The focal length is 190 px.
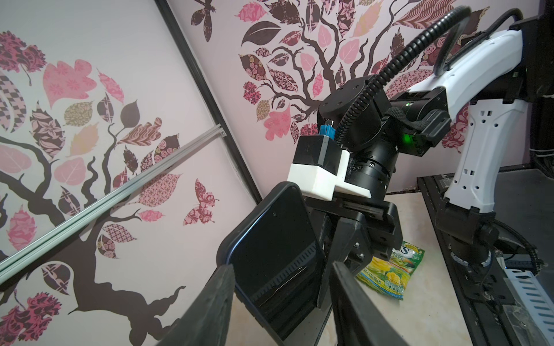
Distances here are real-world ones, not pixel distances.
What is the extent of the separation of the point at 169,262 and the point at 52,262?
0.908ft

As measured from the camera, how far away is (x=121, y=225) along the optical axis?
1.817ft

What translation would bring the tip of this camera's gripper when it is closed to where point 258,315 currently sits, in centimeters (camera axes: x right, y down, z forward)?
(-1.4, 4.4, 3.7)

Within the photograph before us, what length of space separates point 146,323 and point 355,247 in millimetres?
697

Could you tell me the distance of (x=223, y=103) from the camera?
2.896ft

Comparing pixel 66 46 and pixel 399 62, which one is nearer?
pixel 399 62

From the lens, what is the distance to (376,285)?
45.8 cm

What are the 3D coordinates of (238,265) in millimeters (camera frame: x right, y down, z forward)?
(-25, 56, 116)

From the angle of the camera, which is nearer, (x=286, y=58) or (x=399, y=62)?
(x=399, y=62)

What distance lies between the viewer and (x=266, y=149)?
2.988ft

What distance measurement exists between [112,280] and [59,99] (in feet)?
1.488

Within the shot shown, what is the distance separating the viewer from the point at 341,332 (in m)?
0.081

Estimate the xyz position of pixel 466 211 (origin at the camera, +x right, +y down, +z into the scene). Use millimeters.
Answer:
(370, 86, 383)

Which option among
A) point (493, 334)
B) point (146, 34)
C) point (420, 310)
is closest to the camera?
point (493, 334)

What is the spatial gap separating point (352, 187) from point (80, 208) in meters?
0.651

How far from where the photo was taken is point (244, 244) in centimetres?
11.8

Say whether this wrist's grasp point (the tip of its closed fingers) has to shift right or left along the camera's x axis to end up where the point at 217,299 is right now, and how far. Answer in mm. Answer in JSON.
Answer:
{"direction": "left", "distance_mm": 21}

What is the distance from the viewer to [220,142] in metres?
0.934

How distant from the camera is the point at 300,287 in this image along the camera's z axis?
0.158 metres

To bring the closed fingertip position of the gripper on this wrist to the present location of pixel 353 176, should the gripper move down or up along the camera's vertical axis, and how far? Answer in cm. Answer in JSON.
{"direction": "up", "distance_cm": 3.8}

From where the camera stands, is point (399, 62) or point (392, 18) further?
point (392, 18)

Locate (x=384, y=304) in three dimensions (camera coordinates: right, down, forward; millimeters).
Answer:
(236, 296, 438)

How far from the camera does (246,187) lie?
41.20 inches

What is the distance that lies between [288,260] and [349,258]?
97 millimetres

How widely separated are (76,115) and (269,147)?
2.051 ft

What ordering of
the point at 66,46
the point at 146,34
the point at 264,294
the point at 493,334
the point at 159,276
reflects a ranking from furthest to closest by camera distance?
1. the point at 146,34
2. the point at 159,276
3. the point at 66,46
4. the point at 493,334
5. the point at 264,294

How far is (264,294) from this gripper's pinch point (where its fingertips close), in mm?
51
